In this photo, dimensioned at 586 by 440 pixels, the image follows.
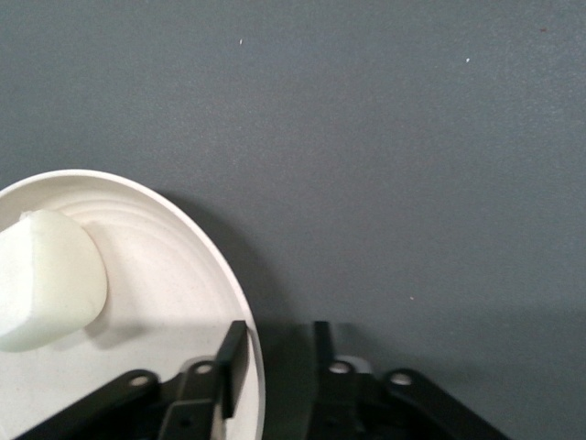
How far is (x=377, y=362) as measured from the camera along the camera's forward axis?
166 millimetres

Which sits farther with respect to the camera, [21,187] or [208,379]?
[21,187]

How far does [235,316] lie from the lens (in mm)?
165

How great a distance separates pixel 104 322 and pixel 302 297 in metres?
0.104

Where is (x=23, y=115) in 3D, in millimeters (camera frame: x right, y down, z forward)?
(-160, -62, 206)

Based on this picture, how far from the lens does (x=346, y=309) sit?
169mm

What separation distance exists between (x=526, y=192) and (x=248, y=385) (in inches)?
5.90

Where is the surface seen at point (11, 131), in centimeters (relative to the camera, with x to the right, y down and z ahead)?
(-16.8, -5.3, 20.8)

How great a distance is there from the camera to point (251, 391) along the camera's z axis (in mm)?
158

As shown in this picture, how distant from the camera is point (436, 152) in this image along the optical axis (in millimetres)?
160

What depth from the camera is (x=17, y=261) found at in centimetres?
15.2

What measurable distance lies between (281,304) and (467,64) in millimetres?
141

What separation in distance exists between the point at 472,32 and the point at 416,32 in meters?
0.024

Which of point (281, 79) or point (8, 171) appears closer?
point (281, 79)

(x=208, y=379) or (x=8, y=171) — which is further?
(x=8, y=171)

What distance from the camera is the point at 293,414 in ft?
0.569

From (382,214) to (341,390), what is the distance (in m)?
0.084

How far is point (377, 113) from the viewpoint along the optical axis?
166 mm

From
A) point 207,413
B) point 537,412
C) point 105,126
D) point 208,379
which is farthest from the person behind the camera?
point 105,126

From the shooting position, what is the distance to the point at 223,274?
158 mm

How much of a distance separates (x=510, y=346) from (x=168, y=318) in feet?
0.522

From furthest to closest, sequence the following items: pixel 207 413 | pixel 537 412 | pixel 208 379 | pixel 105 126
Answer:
1. pixel 105 126
2. pixel 537 412
3. pixel 208 379
4. pixel 207 413

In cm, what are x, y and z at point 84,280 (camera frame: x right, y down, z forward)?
(-9.9, 2.8, 16.5)
